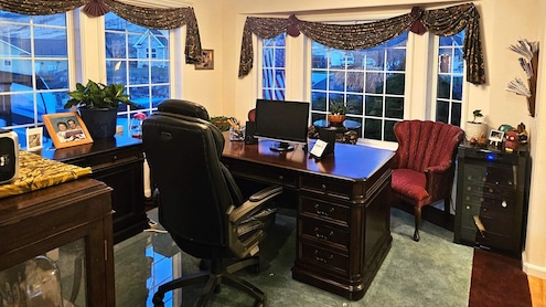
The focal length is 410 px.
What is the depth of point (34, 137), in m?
3.034
